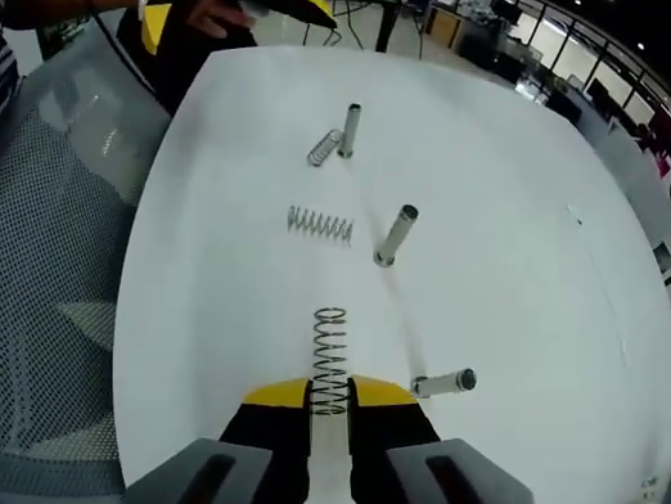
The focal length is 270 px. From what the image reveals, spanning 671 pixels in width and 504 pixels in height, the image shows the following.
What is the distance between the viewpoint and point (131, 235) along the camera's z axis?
7.34 inches

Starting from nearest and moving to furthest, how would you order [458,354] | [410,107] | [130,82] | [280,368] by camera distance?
[280,368]
[458,354]
[130,82]
[410,107]

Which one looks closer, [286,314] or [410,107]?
[286,314]

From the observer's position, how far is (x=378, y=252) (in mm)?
212

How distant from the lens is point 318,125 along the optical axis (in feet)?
0.96

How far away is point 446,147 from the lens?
31.5 centimetres

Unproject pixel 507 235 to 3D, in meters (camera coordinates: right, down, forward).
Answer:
(0.184, -0.018, 0.250)

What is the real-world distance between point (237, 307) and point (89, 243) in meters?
0.16

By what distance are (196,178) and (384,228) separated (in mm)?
181

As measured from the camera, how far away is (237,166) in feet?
0.79

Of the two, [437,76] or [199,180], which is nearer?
[199,180]

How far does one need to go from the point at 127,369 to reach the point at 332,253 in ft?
0.58

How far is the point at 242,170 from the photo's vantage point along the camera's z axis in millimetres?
240

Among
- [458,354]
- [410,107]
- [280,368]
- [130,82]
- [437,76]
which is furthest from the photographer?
[437,76]

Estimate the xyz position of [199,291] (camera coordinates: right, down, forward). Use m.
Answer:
(-0.096, 0.027, 0.174)

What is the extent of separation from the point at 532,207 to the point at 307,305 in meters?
0.32

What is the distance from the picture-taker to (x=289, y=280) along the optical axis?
0.621ft

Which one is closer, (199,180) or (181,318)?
(181,318)

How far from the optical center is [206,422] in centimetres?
13.0

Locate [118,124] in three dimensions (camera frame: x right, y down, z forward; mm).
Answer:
(-231, -142, 200)

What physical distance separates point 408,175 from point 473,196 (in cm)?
8.0

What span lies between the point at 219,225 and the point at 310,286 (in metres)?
0.09

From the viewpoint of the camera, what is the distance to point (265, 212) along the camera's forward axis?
0.22 metres
